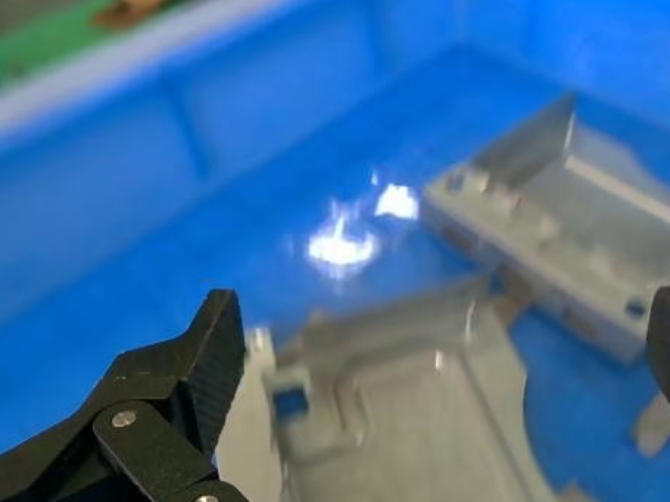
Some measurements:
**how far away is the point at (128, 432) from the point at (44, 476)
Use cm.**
about 1.3 centimeters

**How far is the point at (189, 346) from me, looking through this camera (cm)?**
about 13.3 centimeters

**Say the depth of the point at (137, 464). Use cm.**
about 9.9 centimeters

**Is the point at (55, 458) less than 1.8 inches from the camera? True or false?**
false

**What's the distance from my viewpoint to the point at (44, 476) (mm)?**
about 101 millimeters

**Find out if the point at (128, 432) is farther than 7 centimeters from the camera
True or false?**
true

